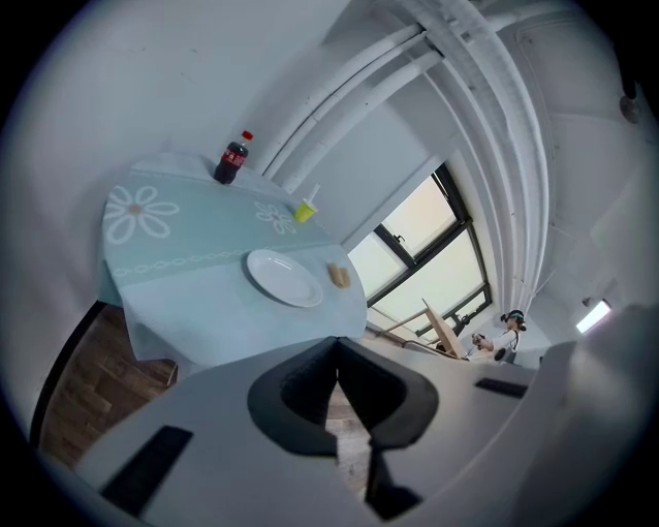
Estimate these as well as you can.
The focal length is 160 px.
How far do you reckon the surface at column 364, row 272 is from the plate @ column 283, row 278?
A. 1.55 meters
B. 0.77 meters
A
How far do you reckon the surface at column 250, row 277 is from the surface at column 368, row 257?
A. 1.52 meters
B. 6.85 meters
C. 14.53 meters
D. 3.23 meters
A
How far do you reckon the surface at column 459, row 255 is from the surface at column 358, row 186?
A. 0.86 meters
B. 3.59 meters
C. 0.42 meters
D. 1.75 meters
D
How far do you reckon the surface at column 467, row 287 is from the surface at column 400, row 352?
A. 33.32 meters
B. 6.91 meters
C. 3.15 meters
D. 15.18 meters
C
